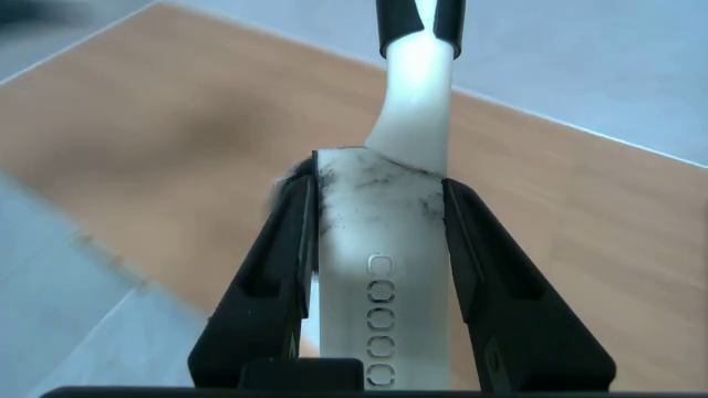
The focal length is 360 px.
What's the distance from my viewpoint to the knife @ (381, 265)? No need to be exact.

The depth is 12 centimeters.

depth from camera for the point at (77, 278)
No need to be exact.

That's 110 centimeters.

The point at (674, 339) is how far from the camera? No need to be exact.

It's roughly 44 centimeters from the lens.

depth of the point at (277, 113)
No need to be exact.

73 centimeters or so.

How far does the point at (298, 213) lie from the point of view of this shot? No need to be exact.

It's 11 centimeters away.

